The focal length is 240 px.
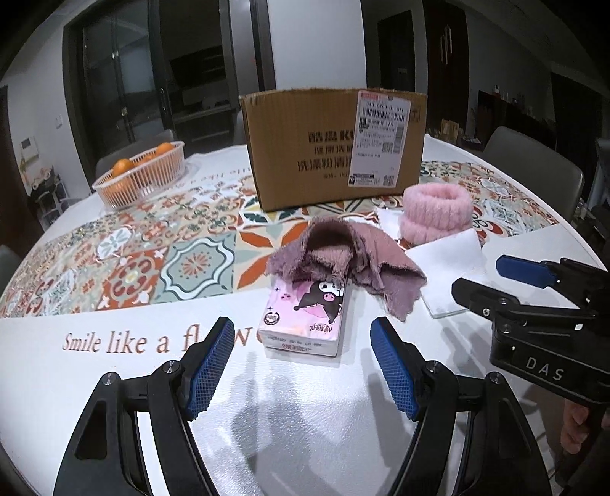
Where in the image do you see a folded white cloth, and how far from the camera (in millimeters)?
[450,271], 192 millimeters

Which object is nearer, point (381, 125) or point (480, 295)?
point (480, 295)

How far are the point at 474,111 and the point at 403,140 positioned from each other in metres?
3.012

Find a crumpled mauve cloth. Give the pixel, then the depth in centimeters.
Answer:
[362,260], 18.4 centimeters

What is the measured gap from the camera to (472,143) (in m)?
1.884

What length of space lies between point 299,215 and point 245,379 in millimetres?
205

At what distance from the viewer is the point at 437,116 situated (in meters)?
1.979

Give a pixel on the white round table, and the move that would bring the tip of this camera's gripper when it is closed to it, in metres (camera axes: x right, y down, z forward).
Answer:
(267, 419), offset (-0.021, 0.065, -0.010)

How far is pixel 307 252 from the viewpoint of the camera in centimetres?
15.9

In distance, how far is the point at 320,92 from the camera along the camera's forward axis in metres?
0.207

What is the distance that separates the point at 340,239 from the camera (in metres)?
0.173

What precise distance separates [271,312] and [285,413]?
6.8 cm

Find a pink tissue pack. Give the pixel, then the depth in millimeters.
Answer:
(305, 316), 146 millimeters

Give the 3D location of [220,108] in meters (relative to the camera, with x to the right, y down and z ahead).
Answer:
(-1.124, -2.086, 2.603)

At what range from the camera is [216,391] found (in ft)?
0.441

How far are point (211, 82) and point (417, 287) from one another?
3.795 metres

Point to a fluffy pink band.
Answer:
(438, 213)

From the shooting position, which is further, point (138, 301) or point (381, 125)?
point (381, 125)

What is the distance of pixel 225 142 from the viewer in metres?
2.888

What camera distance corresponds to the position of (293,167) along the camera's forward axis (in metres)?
0.263

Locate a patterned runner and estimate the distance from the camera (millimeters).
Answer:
(152, 260), 250 millimeters

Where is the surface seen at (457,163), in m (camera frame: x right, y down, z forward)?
(0.385, -0.239, 0.451)

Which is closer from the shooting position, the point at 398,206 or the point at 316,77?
the point at 398,206
